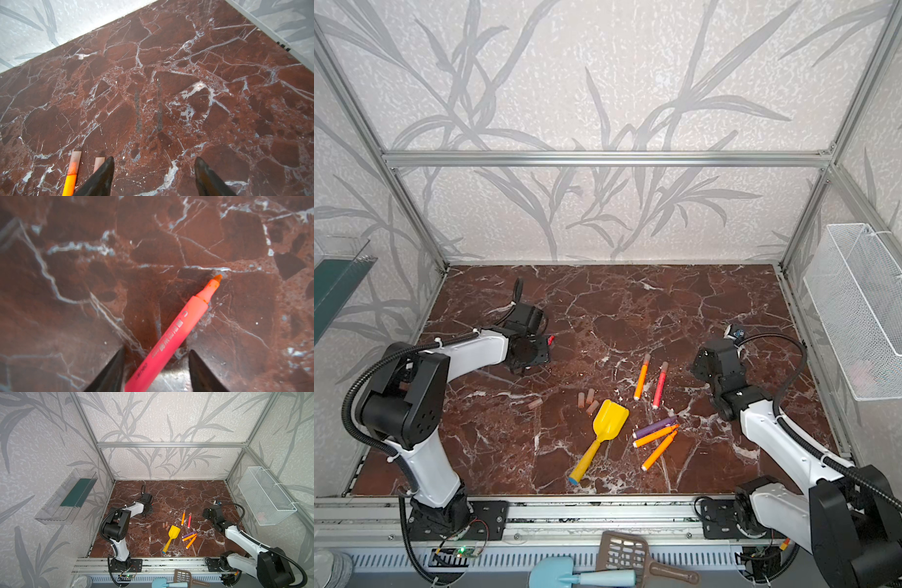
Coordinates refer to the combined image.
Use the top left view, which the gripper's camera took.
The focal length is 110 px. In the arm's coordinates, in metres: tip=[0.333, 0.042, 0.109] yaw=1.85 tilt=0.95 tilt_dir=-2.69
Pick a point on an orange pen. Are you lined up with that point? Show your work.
Orange pen: at (69, 184)
Going straight down, the gripper lands at: (166, 159)
Gap right in the picture ~ -0.168 m
Gap up in the picture ~ -0.034 m
Picture right, in the arm's axes = (cos(yaw), sin(yaw)) = (cos(1.85), sin(1.85)) = (-0.276, 0.961)
Picture up, in the arm's axes = (-sin(yaw), cos(yaw)) = (-0.961, -0.276)
Move = gap right * picture right + gap up * picture up = -0.168 * (-0.276, 0.961) + (-0.034) * (-0.961, -0.276) = (0.079, -0.152) m
Goal = tip + move = (0.333, 0.042) + (0.079, -0.152) = (0.412, -0.110) m
Distance to move = sqrt(0.079**2 + (-0.152)**2) = 0.171 m
Lined up (within 0.02 m)? 0.171 >= 0.02, so no
